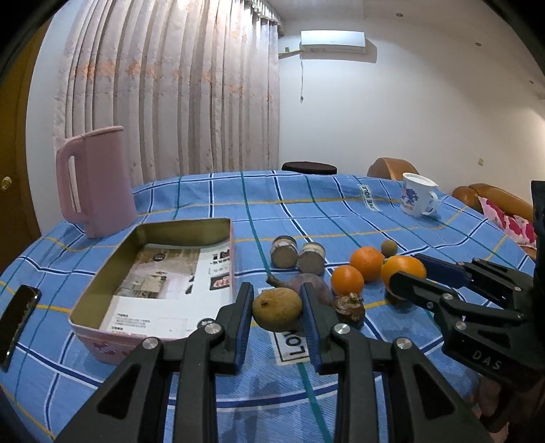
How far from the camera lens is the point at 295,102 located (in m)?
2.32

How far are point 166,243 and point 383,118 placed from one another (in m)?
2.70

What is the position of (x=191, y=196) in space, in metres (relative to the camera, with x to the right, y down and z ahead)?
(-0.192, -0.089, 0.454)

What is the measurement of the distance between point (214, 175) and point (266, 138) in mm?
2035

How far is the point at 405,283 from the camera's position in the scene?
0.409ft

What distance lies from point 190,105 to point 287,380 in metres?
1.56

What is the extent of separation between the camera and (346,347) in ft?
0.22

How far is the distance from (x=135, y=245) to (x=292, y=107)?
107.19 inches

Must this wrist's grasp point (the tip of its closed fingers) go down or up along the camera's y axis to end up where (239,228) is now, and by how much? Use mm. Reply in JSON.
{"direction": "up", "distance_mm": 47}

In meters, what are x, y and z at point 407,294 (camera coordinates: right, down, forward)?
(0.095, 0.042, 0.123)

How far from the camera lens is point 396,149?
83.49 inches

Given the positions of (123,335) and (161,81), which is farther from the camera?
(161,81)

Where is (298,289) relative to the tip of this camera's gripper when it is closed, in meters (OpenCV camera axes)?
(0.019, 0.009, 0.035)

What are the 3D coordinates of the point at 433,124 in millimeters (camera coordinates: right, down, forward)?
(1992, -1382, 1776)

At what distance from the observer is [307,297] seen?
0.343 feet

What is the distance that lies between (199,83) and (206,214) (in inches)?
50.95

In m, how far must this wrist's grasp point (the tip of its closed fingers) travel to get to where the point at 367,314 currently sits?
0.12

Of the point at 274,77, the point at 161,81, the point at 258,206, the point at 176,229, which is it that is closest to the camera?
the point at 176,229

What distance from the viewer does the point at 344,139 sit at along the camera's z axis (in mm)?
2337

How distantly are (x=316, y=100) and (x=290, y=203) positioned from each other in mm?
2453

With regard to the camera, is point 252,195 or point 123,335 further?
point 252,195

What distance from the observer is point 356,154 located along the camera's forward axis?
235.7cm

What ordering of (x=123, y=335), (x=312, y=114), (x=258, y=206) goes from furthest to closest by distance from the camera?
(x=312, y=114), (x=258, y=206), (x=123, y=335)

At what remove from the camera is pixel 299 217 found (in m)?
0.41

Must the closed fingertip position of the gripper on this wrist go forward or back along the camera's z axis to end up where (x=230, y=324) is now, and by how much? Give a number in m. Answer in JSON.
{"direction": "back", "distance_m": 0.049}

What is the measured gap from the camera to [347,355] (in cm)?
6.3

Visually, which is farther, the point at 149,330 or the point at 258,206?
the point at 258,206
